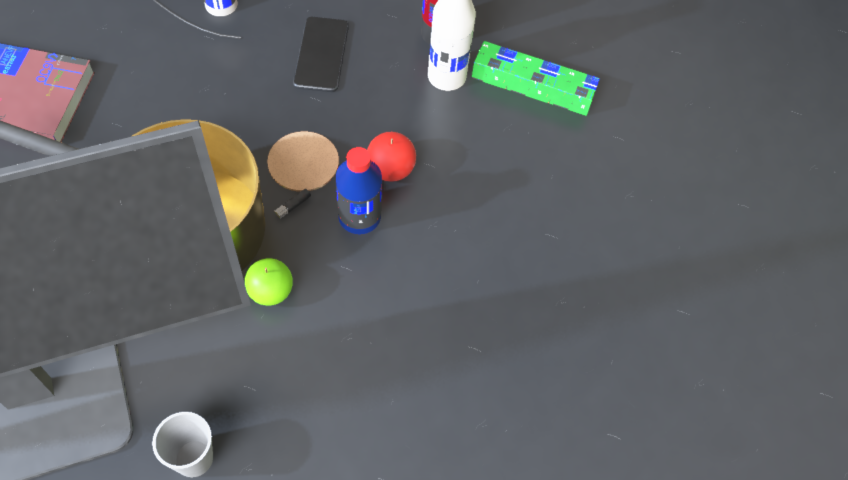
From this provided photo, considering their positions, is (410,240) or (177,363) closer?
(177,363)

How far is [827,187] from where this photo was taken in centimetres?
131.8

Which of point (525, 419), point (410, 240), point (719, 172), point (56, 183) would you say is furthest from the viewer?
point (719, 172)

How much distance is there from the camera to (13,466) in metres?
1.048

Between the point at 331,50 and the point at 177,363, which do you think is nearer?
the point at 177,363

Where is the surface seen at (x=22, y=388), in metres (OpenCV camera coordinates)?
(-0.474, 0.175, 1.046)

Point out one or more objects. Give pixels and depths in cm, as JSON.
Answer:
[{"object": "box", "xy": [535, 78], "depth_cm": 133.9}, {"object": "bottle", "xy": [359, 192], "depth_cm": 114.6}]

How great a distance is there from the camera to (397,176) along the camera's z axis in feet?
4.089

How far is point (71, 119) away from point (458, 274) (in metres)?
0.616

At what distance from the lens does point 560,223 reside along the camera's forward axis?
126.3cm

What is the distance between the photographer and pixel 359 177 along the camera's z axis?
1.135 m

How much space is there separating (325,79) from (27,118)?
43.2 cm

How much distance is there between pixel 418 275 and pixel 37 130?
1.906 feet

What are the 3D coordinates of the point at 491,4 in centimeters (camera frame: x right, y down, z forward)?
(11.1, -38.8, 146.0)

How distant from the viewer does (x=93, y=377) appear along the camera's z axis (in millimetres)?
1106

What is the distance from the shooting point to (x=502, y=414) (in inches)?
44.16

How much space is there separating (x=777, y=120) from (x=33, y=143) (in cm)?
107.6

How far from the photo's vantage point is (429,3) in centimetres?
133.7
